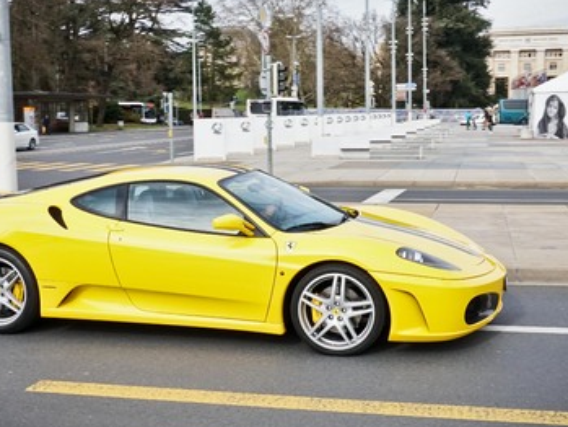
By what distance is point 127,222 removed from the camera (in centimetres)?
582

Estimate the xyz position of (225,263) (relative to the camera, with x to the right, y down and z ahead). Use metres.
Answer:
(-0.41, 0.35, 5.48)

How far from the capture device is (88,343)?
19.2 ft

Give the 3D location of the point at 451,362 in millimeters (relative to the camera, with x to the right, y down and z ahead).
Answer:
(1125, 1001, 5344)

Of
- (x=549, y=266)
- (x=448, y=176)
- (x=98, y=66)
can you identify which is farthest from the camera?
(x=98, y=66)

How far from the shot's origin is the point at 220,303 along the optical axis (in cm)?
557

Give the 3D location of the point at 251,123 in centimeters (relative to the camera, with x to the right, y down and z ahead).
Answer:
(-134, -369, 3199)

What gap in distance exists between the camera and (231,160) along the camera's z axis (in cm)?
2782

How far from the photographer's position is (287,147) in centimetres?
3587

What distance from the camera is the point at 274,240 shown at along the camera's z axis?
5527 mm

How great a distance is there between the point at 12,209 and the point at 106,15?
74681mm

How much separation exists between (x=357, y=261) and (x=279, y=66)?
13.3m

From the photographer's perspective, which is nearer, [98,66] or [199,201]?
[199,201]

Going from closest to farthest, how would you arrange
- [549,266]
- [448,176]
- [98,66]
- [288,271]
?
[288,271], [549,266], [448,176], [98,66]

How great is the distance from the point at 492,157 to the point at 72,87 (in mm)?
53473

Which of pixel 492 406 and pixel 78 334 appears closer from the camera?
pixel 492 406

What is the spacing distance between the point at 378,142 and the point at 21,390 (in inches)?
910

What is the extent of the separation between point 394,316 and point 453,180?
13.7m

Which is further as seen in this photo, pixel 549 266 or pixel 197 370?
pixel 549 266

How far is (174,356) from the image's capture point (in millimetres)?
5521

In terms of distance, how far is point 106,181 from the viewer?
6.08 m

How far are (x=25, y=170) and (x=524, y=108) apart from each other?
51.7 m

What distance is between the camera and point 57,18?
66172mm
